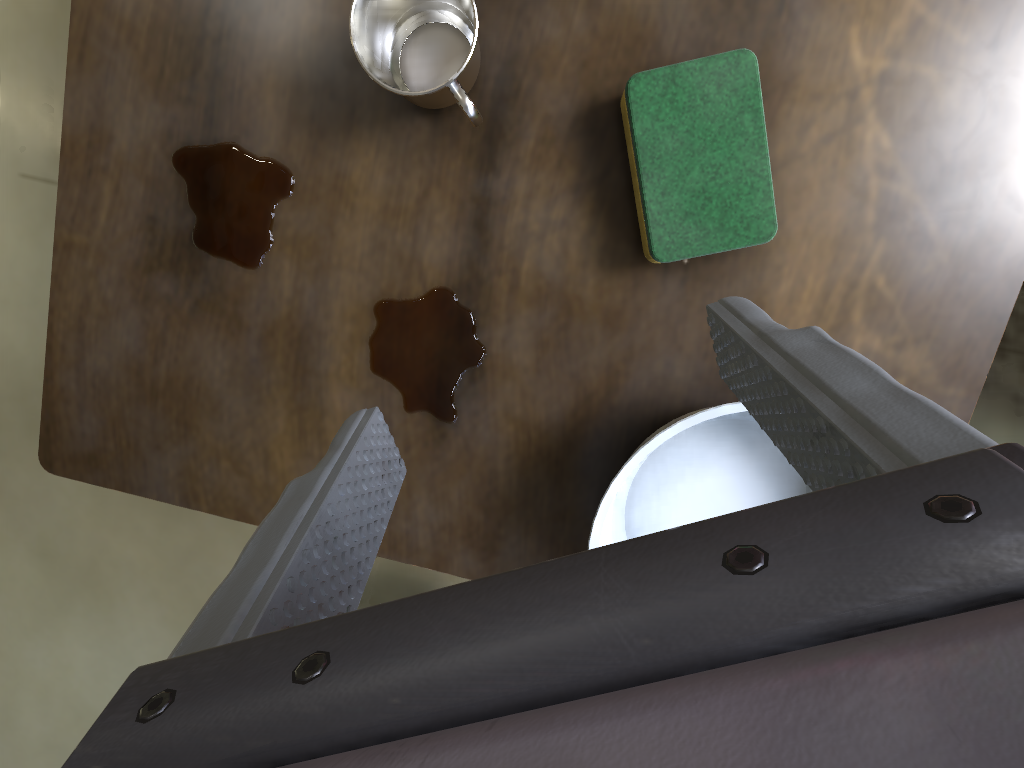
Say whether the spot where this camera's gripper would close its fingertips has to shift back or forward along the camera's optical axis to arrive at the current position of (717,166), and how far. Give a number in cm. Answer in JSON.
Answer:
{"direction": "forward", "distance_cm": 12.6}

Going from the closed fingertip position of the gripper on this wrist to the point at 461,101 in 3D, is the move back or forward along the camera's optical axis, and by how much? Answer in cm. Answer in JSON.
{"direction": "forward", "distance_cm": 11.3}

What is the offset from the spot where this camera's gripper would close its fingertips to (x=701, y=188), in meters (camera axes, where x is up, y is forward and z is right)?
(0.102, 0.128, 0.086)

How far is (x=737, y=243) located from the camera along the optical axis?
1.040 feet

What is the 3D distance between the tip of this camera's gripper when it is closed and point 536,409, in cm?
19.0

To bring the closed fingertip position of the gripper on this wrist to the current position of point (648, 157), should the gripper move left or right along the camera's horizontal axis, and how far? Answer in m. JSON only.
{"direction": "right", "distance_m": 0.059}

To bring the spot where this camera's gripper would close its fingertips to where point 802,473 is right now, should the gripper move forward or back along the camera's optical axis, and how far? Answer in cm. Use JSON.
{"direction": "back", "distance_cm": 6.0}

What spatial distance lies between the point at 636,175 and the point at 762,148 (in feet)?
0.204

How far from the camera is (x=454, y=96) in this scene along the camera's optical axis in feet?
0.982

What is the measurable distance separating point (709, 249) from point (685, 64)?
90 millimetres

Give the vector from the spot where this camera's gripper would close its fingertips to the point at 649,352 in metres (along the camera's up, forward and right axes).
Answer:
(0.021, 0.177, 0.070)

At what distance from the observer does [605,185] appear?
13.69 inches

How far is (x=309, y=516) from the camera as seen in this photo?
5.27 inches

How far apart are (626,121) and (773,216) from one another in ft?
0.296

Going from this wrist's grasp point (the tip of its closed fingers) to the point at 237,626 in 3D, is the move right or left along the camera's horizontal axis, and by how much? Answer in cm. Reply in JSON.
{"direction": "left", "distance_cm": 5.7}

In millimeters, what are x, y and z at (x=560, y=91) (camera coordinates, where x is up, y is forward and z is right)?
(161, 341, 27)

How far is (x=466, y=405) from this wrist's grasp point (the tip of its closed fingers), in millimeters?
197

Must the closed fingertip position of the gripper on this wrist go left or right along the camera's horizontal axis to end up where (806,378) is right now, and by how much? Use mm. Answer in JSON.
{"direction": "right", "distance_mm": 46}

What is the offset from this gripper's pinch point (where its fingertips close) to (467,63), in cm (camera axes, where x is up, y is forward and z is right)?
(15.3, 10.5, -3.1)

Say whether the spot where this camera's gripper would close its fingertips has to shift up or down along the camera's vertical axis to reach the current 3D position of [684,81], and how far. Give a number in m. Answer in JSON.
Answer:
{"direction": "up", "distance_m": 0.152}
